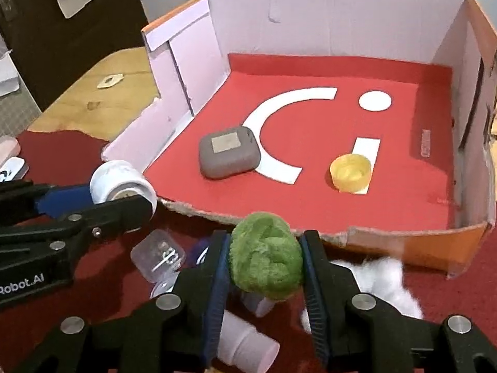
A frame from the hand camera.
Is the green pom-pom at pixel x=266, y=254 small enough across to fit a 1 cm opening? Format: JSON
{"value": false}
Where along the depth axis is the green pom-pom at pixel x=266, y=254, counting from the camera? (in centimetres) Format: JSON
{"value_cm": 10.3}
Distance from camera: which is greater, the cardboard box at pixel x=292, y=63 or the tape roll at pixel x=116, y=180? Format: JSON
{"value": "cardboard box"}
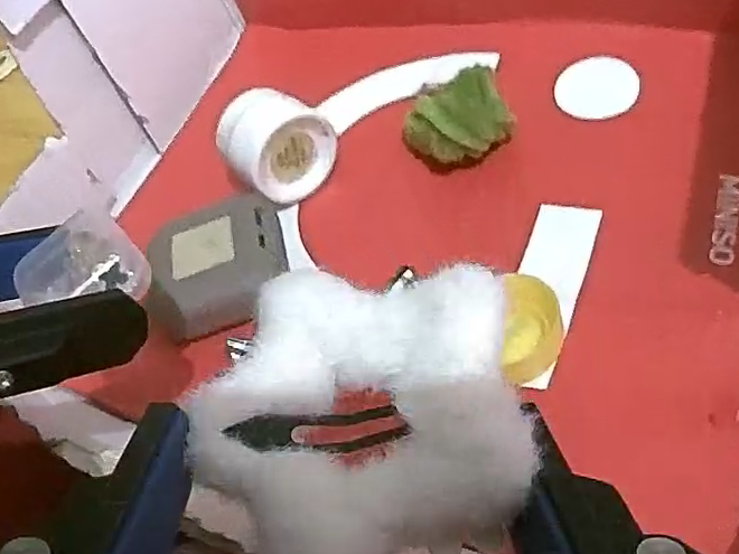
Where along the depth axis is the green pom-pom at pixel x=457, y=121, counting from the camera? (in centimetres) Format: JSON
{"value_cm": 22.2}
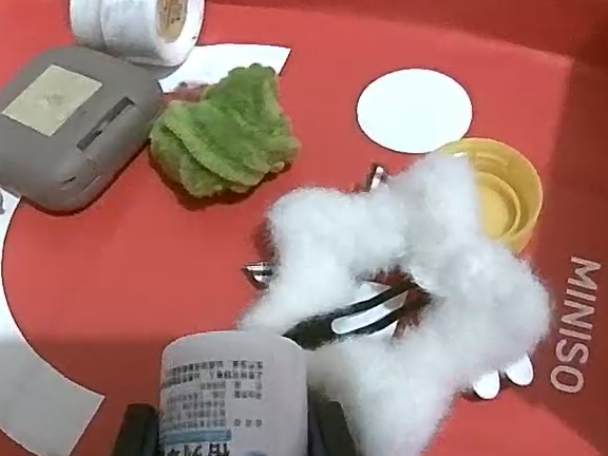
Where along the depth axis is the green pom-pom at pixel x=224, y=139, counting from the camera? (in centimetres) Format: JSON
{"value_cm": 15.1}
